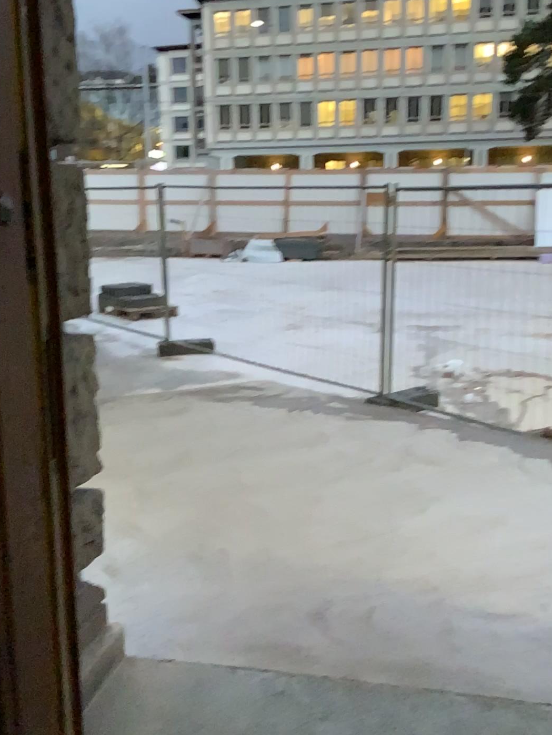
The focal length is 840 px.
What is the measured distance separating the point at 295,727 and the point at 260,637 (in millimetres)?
549

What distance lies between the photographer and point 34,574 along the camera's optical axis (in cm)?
168

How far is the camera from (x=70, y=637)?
1.85 metres

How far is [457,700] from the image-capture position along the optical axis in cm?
252

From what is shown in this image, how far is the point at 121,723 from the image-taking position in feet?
7.90

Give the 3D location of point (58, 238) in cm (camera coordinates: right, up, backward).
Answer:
(-57, 34, -219)

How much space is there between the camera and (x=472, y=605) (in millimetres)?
3170

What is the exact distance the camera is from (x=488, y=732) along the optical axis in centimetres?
235

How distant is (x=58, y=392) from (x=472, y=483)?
342 cm

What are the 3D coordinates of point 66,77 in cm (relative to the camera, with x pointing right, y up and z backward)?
(-57, 79, -228)

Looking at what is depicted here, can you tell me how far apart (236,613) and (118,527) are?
3.89 ft

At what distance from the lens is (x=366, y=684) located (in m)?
2.61

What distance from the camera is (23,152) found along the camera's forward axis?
158cm

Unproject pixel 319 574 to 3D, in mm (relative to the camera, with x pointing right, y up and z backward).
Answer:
(180, -862, -3509)

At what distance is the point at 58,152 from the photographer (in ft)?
7.12
